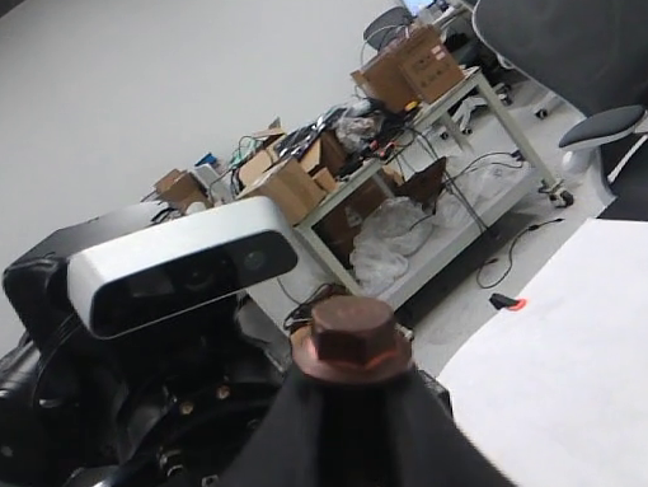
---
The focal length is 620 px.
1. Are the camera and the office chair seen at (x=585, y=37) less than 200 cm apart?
Yes
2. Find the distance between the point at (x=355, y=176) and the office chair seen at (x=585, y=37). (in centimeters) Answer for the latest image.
61 cm
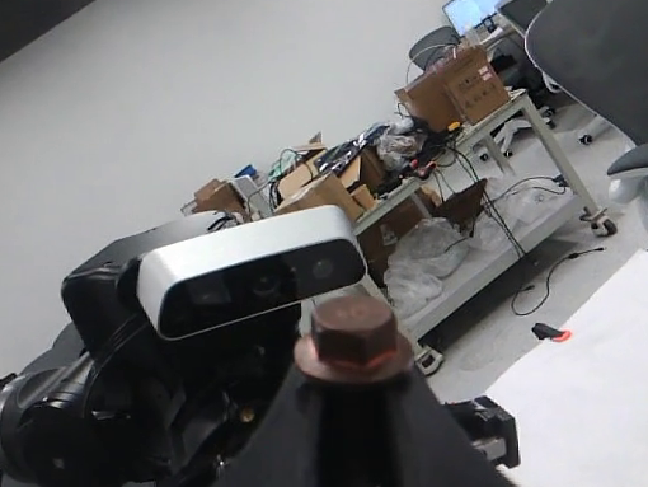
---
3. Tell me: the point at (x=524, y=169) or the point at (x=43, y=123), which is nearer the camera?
The point at (x=524, y=169)
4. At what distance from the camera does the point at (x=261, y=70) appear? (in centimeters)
241 cm
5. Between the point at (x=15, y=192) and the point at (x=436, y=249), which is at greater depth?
The point at (x=15, y=192)
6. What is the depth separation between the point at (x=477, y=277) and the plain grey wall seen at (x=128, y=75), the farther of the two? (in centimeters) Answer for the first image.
76 cm
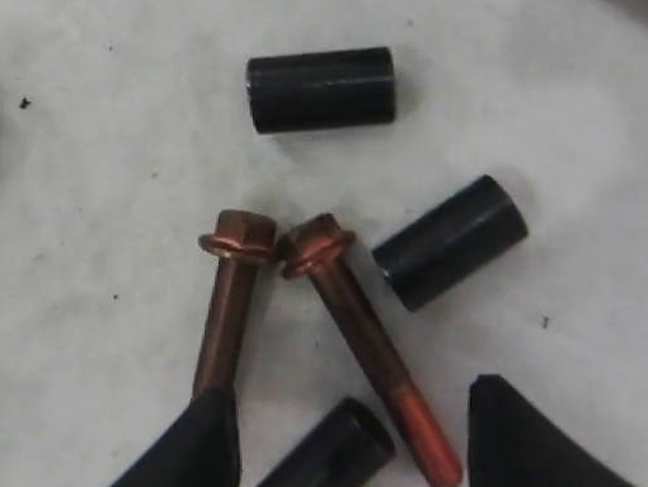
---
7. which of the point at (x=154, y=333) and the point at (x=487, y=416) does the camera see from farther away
The point at (x=154, y=333)
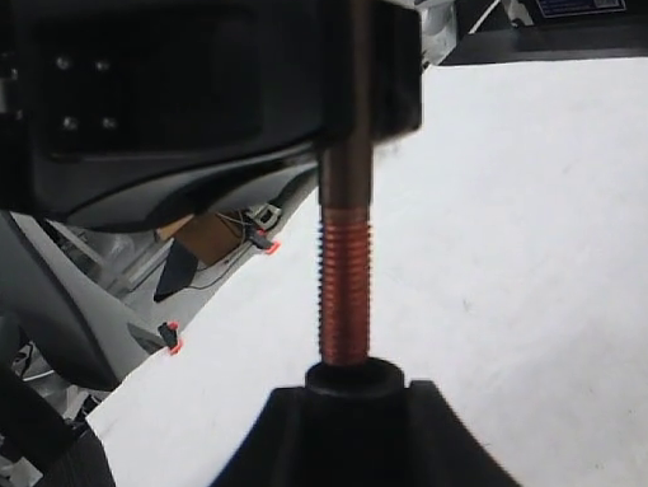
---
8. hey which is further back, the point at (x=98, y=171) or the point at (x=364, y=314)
The point at (x=98, y=171)
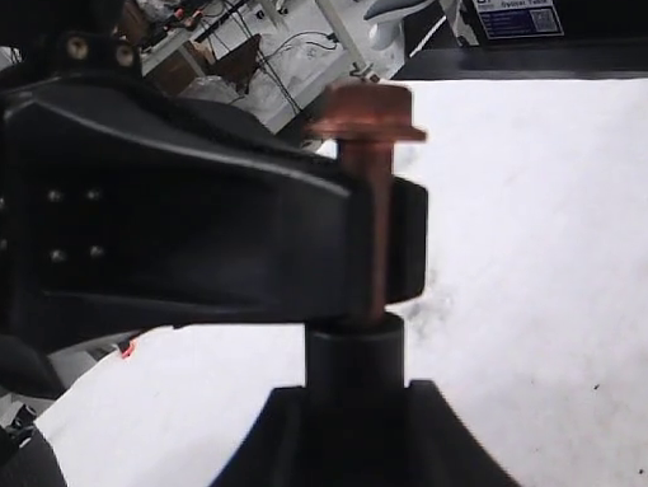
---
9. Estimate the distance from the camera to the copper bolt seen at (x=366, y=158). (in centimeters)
10 cm
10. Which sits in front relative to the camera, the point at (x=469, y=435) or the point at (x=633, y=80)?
The point at (x=469, y=435)
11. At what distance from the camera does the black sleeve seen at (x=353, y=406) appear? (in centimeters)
10 cm
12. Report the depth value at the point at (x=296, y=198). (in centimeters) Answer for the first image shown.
149 cm
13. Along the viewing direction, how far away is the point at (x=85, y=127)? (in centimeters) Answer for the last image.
12 cm
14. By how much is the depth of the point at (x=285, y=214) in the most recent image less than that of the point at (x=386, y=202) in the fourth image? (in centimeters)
47 cm
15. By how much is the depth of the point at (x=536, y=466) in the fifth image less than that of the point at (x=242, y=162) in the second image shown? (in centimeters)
209 cm
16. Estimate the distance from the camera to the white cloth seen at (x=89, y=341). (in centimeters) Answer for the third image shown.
16 cm
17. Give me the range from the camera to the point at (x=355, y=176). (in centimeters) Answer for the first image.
152 cm
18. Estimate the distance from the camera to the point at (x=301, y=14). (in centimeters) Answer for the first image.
245 cm
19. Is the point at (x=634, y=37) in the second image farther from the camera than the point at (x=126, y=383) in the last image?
Yes
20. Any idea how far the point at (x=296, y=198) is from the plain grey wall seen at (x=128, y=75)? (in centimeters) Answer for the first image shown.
118 cm
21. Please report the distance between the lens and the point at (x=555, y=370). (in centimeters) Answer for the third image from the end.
15 cm
